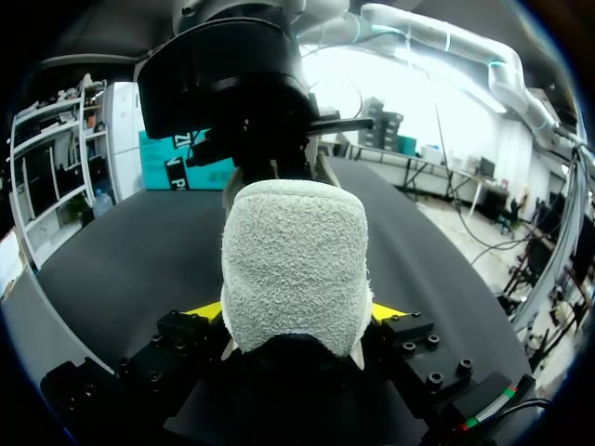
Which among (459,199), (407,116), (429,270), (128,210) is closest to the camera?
(429,270)

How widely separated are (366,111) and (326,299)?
2.908 m

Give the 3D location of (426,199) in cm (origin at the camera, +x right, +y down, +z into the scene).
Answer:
(237.7, -52.1, 303.6)

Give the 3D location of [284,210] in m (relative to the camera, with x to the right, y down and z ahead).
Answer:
(-0.004, -0.005, 0.061)

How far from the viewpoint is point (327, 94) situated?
8.161 ft

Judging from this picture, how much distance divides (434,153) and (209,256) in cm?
349.6

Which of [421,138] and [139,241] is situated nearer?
[139,241]

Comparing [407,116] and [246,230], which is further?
[407,116]

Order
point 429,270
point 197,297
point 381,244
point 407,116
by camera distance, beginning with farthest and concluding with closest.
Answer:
point 407,116 > point 381,244 > point 429,270 > point 197,297

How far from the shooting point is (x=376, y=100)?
2136mm

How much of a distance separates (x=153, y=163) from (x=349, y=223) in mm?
485

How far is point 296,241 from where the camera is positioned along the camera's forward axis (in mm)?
60

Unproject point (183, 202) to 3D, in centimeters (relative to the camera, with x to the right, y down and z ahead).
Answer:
(-21.8, -4.9, 33.0)

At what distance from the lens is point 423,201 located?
114.66 inches

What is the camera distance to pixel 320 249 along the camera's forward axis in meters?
0.060

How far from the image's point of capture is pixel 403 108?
2.404 m

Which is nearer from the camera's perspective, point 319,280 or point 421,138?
point 319,280

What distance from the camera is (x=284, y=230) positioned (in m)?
0.060

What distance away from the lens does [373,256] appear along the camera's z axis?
22.1cm

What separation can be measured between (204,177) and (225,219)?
0.517 feet

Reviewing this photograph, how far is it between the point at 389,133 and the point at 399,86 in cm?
100.7

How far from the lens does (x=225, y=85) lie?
0.061m

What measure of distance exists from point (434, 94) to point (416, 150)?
4.132ft
